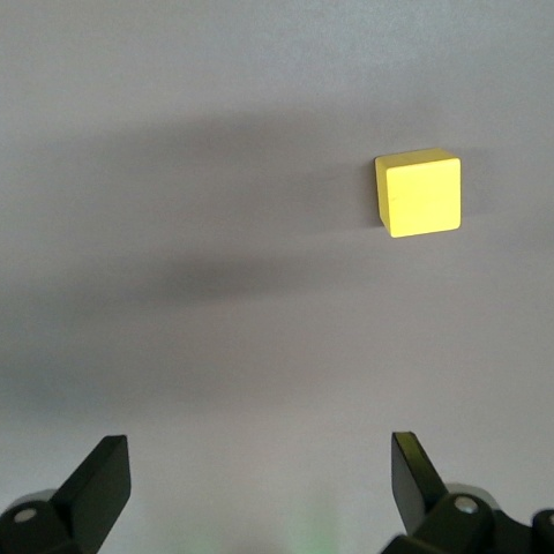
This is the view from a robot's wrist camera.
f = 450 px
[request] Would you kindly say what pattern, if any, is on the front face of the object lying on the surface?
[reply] None, it's plain
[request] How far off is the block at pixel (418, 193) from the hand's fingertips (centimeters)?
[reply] approx. 21.0 cm
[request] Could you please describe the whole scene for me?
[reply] A single yellow block with slightly rounded edges rests on a plain grey surface, toward the upper right. Two black gripper fingers reach in from the bottom corners, and soft shadows fall across the surface.
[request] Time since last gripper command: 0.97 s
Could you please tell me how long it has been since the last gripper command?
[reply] 0.97 s
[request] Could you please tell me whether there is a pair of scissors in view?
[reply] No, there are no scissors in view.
